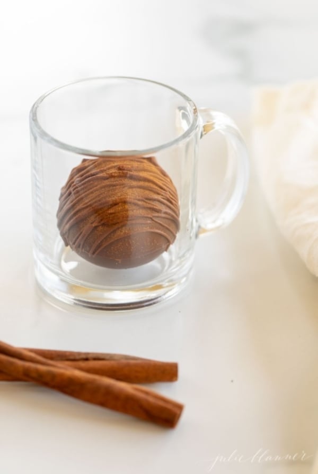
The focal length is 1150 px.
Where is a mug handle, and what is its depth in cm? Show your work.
Position in the image: (231, 173)
Opposite edges: (222, 227), (227, 116)
Size in the image = sqrt((227 - 222)**2 + (227 - 116)**2) = 111 px
True size ~ 5.9 cm
Depth = focal length * true size / size in the image = 1150 * 5.9 / 111 = 61.1 cm
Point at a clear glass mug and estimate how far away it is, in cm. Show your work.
Position in the image: (122, 190)
Opposite edges: (98, 307), (146, 80)
Size in the image = sqrt((146 - 98)**2 + (307 - 80)**2) = 232 px
True size ~ 11.6 cm
Depth = focal length * true size / size in the image = 1150 * 11.6 / 232 = 57.5 cm
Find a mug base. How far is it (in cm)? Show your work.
Position in the image: (109, 294)
Opposite edges: (40, 289), (180, 290)
Size in the image = sqrt((180 - 40)**2 + (290 - 289)**2) = 140 px
True size ~ 7.0 cm
Depth = focal length * true size / size in the image = 1150 * 7.0 / 140 = 57.5 cm
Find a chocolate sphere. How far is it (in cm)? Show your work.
Position in the image: (118, 211)
Opposite edges: (58, 211), (178, 210)
Size in the image = sqrt((178 - 58)**2 + (211 - 210)**2) = 120 px
True size ~ 5.8 cm
Depth = focal length * true size / size in the image = 1150 * 5.8 / 120 = 55.6 cm
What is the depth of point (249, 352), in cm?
54.8
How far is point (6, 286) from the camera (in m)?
0.58
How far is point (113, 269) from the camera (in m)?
0.58
